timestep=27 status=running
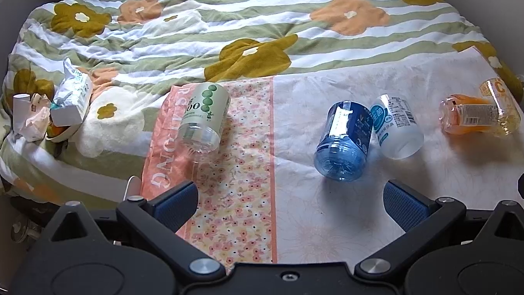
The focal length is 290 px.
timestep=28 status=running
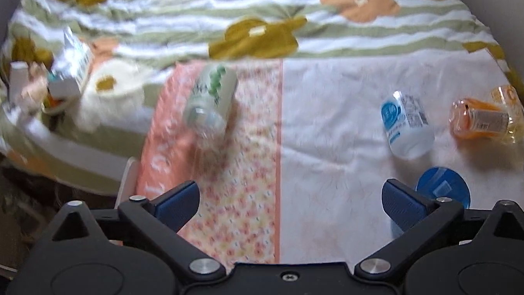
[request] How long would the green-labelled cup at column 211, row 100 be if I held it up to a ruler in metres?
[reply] About 0.103 m
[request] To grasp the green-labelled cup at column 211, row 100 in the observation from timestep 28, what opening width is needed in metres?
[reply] About 0.057 m
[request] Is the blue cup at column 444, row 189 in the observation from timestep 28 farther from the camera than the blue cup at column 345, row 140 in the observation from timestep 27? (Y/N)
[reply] N
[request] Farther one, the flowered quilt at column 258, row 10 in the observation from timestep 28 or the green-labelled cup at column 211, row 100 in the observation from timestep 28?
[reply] The flowered quilt
